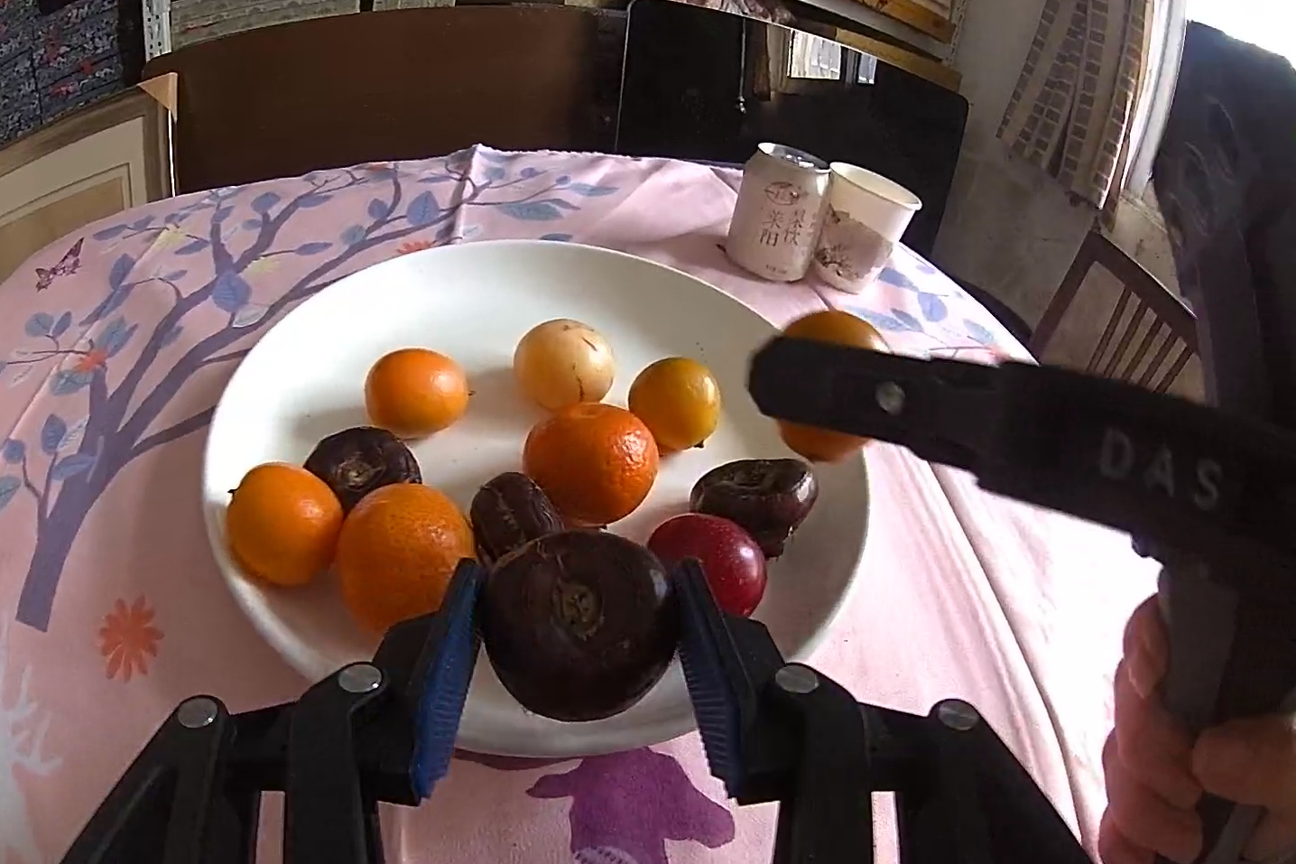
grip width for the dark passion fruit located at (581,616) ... 3.6 centimetres
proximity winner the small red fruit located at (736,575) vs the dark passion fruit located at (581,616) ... the dark passion fruit
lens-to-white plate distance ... 27.4 centimetres
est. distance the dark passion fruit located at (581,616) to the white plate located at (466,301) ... 21.3 centimetres
